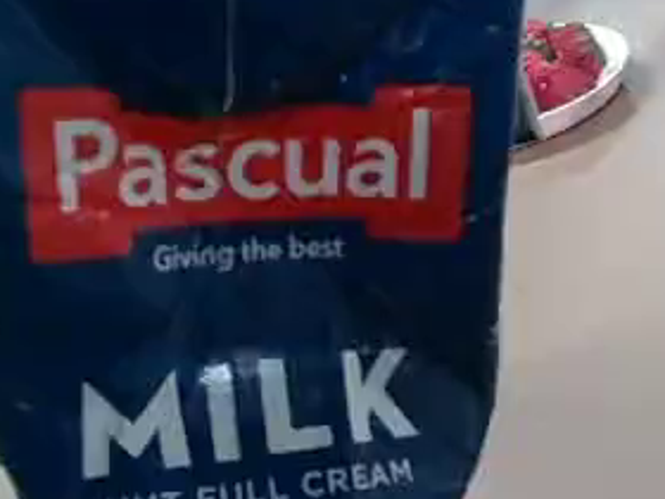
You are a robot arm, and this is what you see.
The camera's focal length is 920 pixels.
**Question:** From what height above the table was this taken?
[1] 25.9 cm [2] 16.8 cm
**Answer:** [1]

